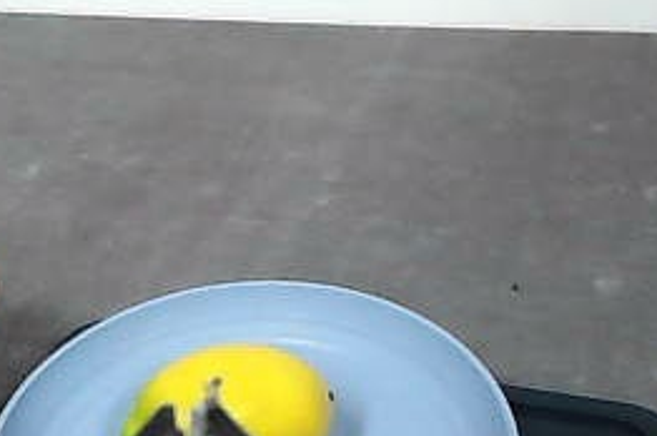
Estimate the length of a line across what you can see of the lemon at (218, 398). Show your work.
Actual span ≈ 6.8 cm
Opposite edges: (146, 383), (330, 422)
Span in pixels = √((330 - 146)² + (422 - 383)²) = 188 px
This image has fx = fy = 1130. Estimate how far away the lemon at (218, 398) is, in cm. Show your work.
Distance from the camera = focal length × actual span / span in pixels = 1130 × 6.8 / 188 = 40.9 cm
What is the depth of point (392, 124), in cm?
66.4
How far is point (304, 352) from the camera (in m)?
0.48
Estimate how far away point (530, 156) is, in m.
0.62
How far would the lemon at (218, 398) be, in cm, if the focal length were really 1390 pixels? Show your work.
Distance from the camera = focal length × actual span / span in pixels = 1390 × 6.8 / 188 = 50.3 cm
